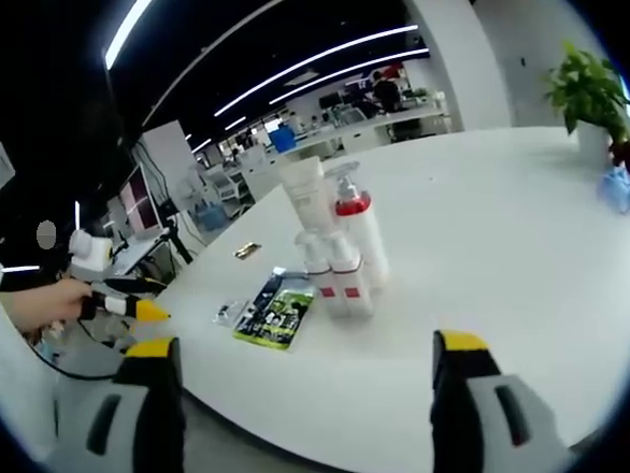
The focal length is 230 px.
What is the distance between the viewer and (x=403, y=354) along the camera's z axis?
19.6 centimetres

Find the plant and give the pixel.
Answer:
(592, 100)

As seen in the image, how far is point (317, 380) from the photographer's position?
206 millimetres

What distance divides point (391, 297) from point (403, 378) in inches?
4.49

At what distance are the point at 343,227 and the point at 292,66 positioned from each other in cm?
495.2

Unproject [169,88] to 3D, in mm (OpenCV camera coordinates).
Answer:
(-2313, -2399, 2468)

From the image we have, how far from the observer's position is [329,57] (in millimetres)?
4244

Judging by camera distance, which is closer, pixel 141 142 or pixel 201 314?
pixel 201 314

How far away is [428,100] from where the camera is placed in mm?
3628

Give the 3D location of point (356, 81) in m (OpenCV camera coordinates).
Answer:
(0.944, -3.406, 4.037)

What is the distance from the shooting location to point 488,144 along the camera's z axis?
587mm

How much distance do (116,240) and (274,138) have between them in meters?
2.386

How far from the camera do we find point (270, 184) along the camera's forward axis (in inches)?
114.47

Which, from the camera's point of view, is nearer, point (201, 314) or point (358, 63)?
point (201, 314)

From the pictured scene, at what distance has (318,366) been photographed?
222mm

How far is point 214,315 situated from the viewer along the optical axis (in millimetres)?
371

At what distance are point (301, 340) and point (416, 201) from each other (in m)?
0.366

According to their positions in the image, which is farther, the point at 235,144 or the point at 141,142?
the point at 235,144
